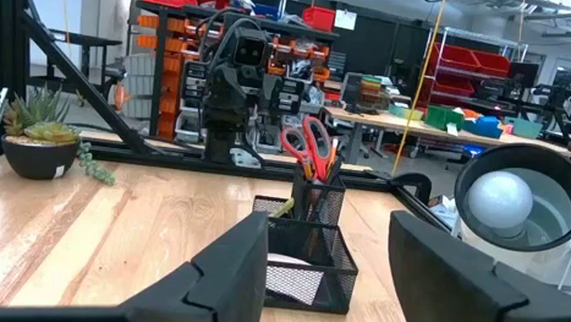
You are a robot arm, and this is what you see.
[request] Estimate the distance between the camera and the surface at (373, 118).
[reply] 2.453 m.
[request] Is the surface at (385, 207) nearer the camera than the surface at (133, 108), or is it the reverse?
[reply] The surface at (385, 207).
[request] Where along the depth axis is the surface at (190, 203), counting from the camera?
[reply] 0.601 m.
